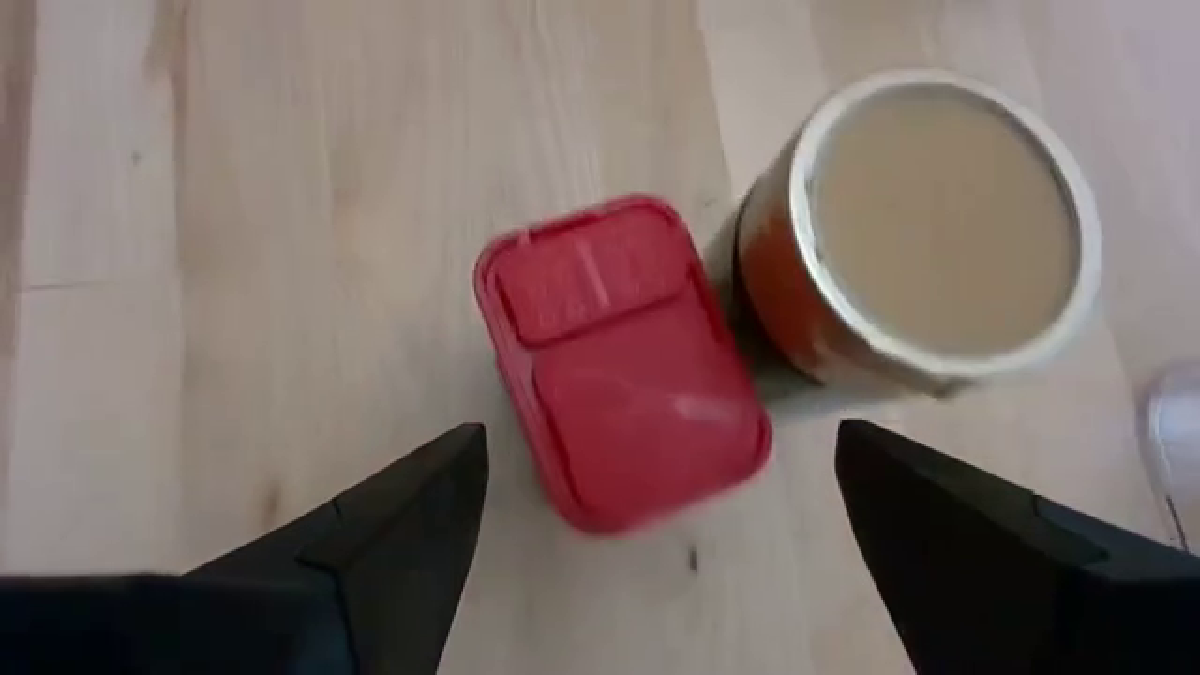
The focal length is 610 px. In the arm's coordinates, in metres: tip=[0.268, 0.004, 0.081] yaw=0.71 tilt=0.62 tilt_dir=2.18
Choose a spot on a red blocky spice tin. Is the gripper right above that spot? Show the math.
Red blocky spice tin: at (619, 357)
Spot straight below the gripper: (652, 449)
Offset right in the image ≈ -0.007 m
Offset up in the image ≈ 0.018 m
Image right, in the arm's axes = (cos(yaw), sin(yaw)) = (cos(0.71), sin(0.71)) = (0.758, 0.652)
Image up, in the arm's axes = (-sin(yaw), cos(yaw)) = (-0.652, 0.758)
Move = offset right * image right + offset up * image up = -0.007 * (0.758, 0.652) + 0.018 * (-0.652, 0.758) = (-0.017, 0.009) m
New position = tip + move = (0.268, 0.004) + (-0.017, 0.009) = (0.251, 0.013) m
Distance to move = sqrt((-0.017)^2 + 0.009^2) = 0.019 m
Lined up (within 0.02 m)? 0.019 < 0.02, so yes
